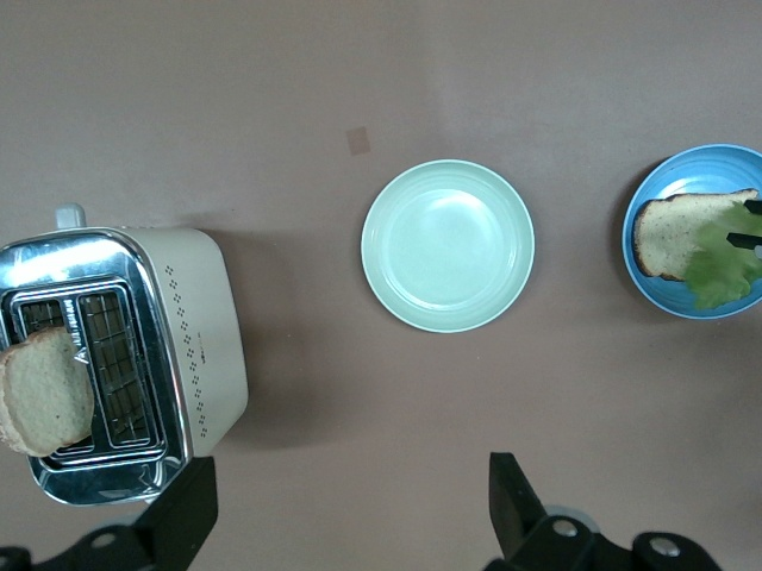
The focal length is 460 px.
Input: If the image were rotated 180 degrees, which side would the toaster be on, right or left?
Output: Right.
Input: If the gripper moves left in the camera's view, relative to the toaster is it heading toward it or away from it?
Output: Toward it.
